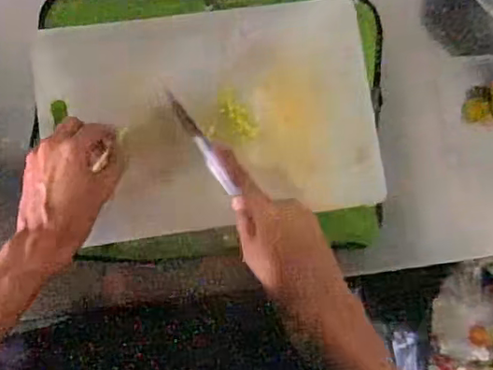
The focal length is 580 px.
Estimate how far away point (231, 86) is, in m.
0.593
